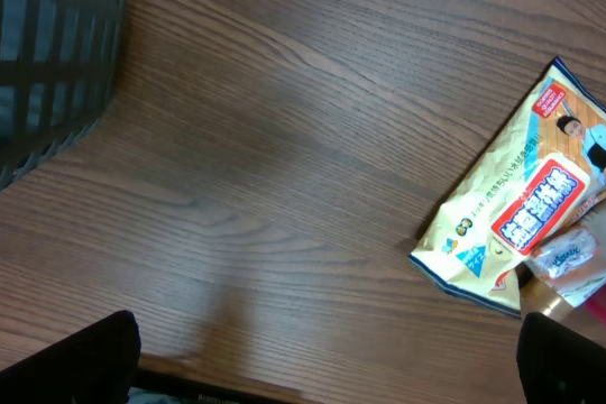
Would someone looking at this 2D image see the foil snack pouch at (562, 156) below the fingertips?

No.

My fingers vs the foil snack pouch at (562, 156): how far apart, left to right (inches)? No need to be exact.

Looks like 9 inches to the right.

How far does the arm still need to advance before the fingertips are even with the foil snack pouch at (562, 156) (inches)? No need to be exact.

Around 10 inches to go.

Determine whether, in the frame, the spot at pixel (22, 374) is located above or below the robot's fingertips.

The spot at pixel (22, 374) appears below the robot's fingertips in the frame.

